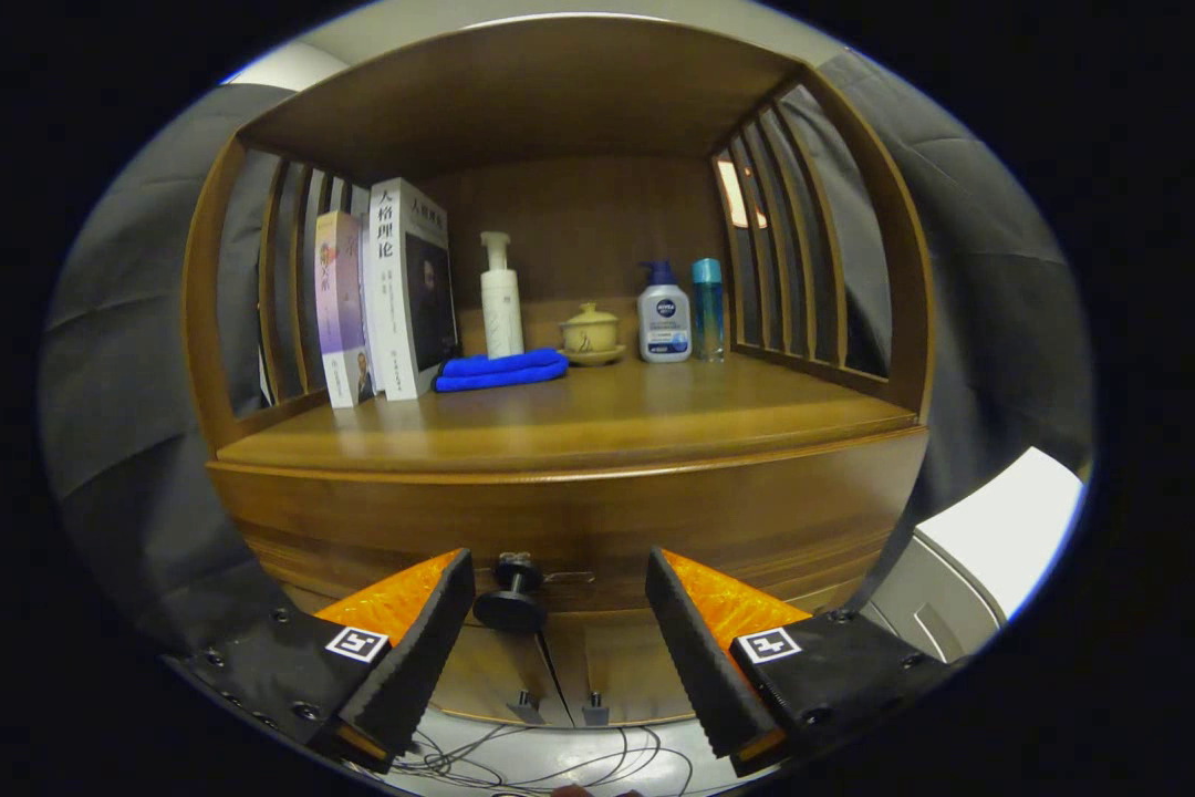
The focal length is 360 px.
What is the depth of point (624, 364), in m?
0.415
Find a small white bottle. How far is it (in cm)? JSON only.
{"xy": [499, 278], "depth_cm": 37.6}
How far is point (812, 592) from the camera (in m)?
0.178
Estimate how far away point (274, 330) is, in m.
0.259
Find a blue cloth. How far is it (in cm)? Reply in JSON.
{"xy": [533, 366], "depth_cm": 35.5}
